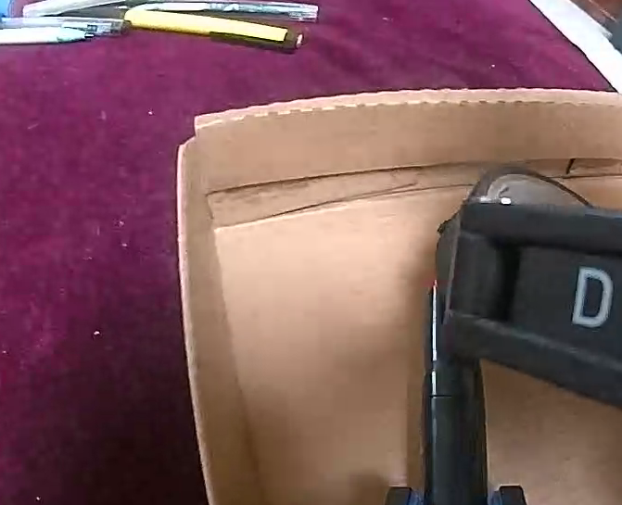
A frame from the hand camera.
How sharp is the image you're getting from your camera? Slightly soft and grainy
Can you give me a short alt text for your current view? A black gripper reaches over an open cardboard box on a deep purple cloth, with several pens lying nearby.
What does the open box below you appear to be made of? Brown cardboard
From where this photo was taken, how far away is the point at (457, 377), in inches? 5.1 in
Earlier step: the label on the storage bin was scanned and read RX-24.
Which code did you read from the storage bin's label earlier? The storage bin's label read RX-24.
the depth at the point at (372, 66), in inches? 9.7 in
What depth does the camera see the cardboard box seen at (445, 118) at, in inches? 6.6 in
